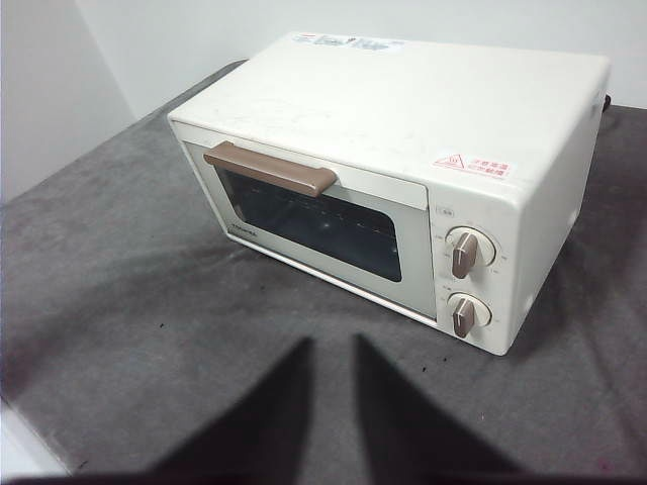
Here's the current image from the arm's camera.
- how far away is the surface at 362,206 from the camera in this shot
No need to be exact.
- 38 cm
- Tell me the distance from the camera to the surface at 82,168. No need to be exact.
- 85 cm
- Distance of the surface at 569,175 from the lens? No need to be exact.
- 37 cm
